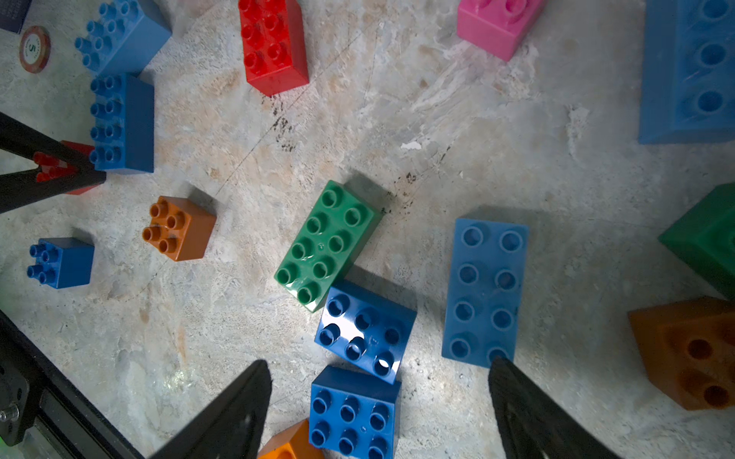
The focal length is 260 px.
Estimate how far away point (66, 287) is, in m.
0.20
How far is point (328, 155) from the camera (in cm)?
16.2
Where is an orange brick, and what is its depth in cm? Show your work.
Pixel: (180, 230)
Edge pixels: (168, 256), (188, 199)
Apparent size = sqrt((188 - 168)^2 + (256 - 199)^2) = 60 px
True size ≈ 3.8 cm
Depth = focal length * true size / apparent size = 260 * 3.8 / 60 = 16.5 cm
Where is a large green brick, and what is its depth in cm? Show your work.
Pixel: (340, 223)
Edge pixels: (295, 296), (357, 196)
Apparent size = sqrt((357 - 295)^2 + (296 - 196)^2) = 118 px
True size ≈ 6.1 cm
Depth = focal length * true size / apparent size = 260 * 6.1 / 118 = 13.4 cm
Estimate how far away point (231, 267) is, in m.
0.18
